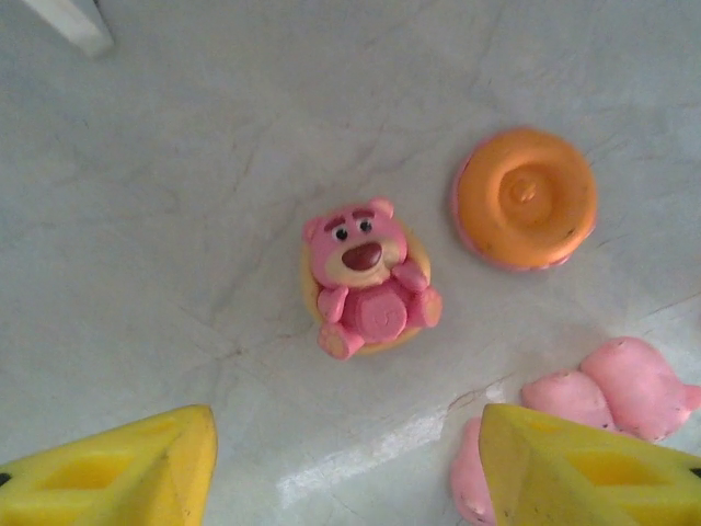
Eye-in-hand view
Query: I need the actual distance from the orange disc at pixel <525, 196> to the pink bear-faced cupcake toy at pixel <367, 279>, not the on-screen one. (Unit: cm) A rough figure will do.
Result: 8 centimetres.
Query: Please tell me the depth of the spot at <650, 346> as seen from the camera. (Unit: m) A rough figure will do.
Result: 0.18 metres.
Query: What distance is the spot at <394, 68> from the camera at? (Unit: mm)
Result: 189 millimetres.
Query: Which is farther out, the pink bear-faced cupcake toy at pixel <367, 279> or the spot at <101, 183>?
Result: The spot at <101, 183>.
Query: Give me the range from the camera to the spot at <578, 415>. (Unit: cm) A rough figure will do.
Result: 17 centimetres.
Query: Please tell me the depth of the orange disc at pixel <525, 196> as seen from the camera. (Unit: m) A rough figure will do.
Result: 0.17 metres.
